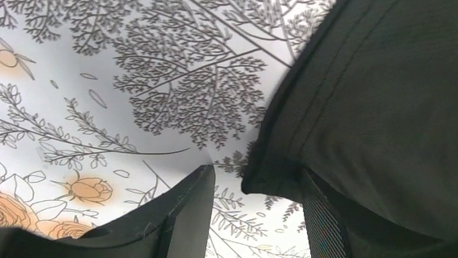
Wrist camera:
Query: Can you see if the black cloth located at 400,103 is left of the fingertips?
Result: No.
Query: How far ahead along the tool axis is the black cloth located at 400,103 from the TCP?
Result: 1.4 centimeters from the fingertips.
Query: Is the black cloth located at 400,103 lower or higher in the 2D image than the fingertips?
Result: The black cloth located at 400,103 is higher in the 2D image.
